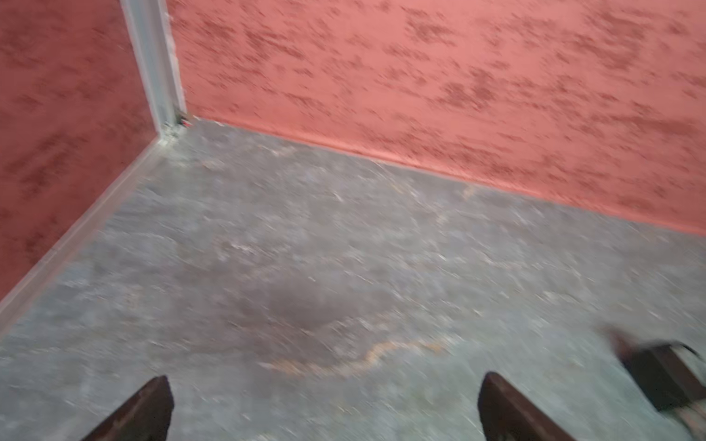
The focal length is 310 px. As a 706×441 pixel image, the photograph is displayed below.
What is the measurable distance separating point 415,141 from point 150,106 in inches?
16.04

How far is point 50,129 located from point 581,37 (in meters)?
0.585

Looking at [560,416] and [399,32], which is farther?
[399,32]

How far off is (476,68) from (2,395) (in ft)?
1.788

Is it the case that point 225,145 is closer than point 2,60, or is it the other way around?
point 2,60

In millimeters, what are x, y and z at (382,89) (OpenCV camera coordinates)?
(39, -170, 437)

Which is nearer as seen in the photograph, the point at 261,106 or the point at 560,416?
the point at 560,416

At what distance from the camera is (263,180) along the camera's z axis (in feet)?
1.329

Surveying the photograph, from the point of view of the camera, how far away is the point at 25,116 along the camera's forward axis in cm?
27.2

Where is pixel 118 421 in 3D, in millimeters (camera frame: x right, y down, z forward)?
(-56, 45, 71)

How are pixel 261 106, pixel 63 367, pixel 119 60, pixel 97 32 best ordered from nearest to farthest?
pixel 63 367 → pixel 97 32 → pixel 119 60 → pixel 261 106

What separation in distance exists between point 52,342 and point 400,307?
1.011 feet

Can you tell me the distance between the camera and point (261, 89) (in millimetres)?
455

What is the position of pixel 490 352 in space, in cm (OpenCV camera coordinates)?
(13.0, 11.8, 31.8)

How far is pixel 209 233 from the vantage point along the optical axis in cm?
33.7

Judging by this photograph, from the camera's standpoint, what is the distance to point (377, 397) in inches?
10.61

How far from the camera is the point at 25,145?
278mm

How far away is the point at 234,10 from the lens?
1.265ft

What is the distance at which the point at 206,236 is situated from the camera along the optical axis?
33.3 cm

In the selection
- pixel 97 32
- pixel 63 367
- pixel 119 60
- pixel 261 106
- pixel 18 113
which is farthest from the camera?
pixel 261 106

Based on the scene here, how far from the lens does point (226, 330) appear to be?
27.6cm

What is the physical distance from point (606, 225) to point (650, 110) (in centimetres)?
14.9

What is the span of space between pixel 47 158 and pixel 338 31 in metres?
0.357
